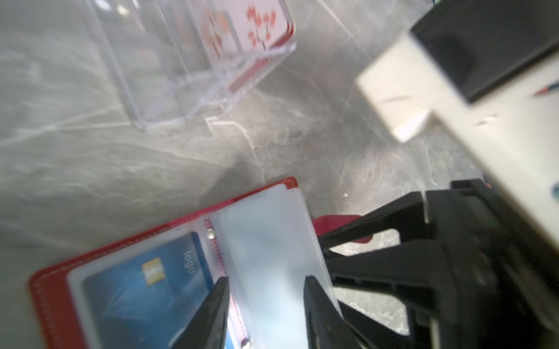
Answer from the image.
please estimate depth for point 96,115
a) 23 mm
b) 51 mm
c) 111 mm
d) 11 mm
c)

Range to point 300,297?
a) 108 mm
b) 320 mm
c) 63 mm
d) 186 mm
a)

Give the depth of point 301,135 relative to the camera.
a) 333 mm
b) 185 mm
c) 599 mm
d) 1077 mm
b)

Can you tell me whether point 154,110 or point 347,198 is closer to the camera?
a) point 154,110
b) point 347,198
a)

What's the distance from my viewpoint to point 119,224?
a) 109 mm
b) 415 mm
c) 212 mm
a)

